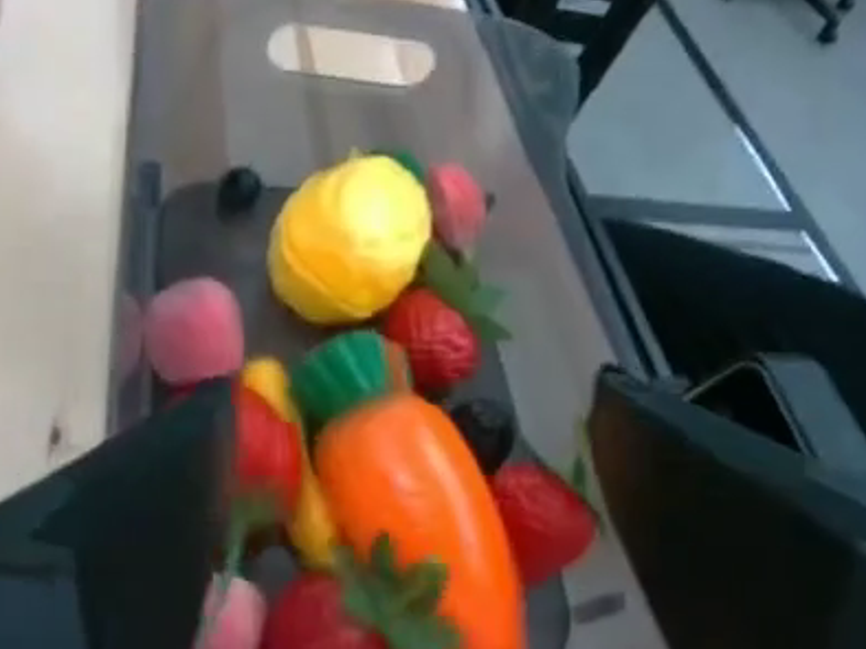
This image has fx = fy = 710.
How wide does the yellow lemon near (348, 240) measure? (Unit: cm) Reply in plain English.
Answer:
Just about 5.6 centimeters.
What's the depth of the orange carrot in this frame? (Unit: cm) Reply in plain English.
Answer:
17.3 centimeters from the camera.
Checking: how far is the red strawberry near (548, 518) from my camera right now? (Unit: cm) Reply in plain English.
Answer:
About 18.5 centimeters from the camera.
